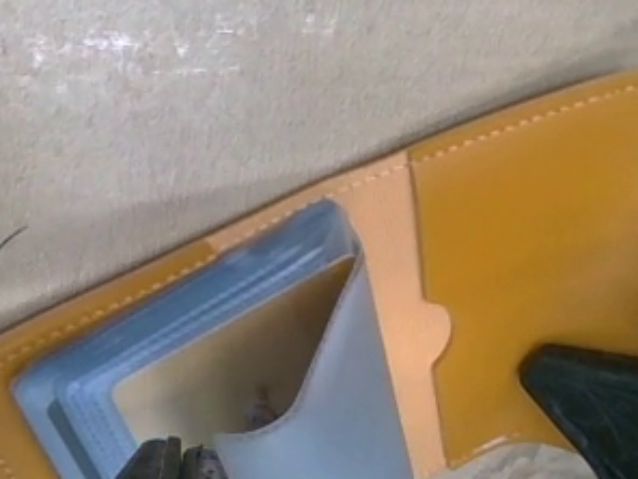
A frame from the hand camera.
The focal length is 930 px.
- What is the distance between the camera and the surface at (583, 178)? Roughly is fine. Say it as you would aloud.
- two hundred seven millimetres
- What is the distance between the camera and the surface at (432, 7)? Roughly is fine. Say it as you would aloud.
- one hundred seventy-nine millimetres
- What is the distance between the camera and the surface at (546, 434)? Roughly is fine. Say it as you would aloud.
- two hundred forty-nine millimetres
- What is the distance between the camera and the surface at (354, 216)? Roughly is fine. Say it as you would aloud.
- one hundred ninety-two millimetres
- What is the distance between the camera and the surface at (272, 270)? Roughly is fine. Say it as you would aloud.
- one hundred seventy-seven millimetres
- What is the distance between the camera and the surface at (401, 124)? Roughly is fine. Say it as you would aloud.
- one hundred ninety millimetres
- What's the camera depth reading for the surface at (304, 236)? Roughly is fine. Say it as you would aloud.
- one hundred eighty-one millimetres
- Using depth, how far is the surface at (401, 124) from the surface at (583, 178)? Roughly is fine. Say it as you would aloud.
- forty-five millimetres
